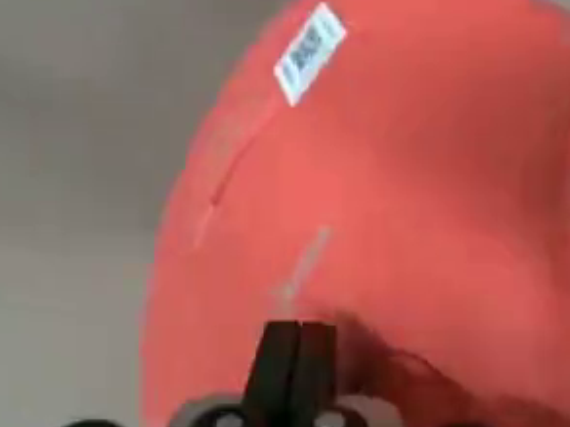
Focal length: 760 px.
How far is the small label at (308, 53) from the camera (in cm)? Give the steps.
Actual size ≈ 2.4 cm
Endpoints: (284, 89), (335, 15)
Size in the image = √((335 - 284)² + (89 - 15)²) = 90 px
Depth = focal length · actual size / size in the image = 760 · 2.4 / 90 = 20.3 cm
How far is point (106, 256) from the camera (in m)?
0.443
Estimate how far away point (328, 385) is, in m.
0.124
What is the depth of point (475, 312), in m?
0.154
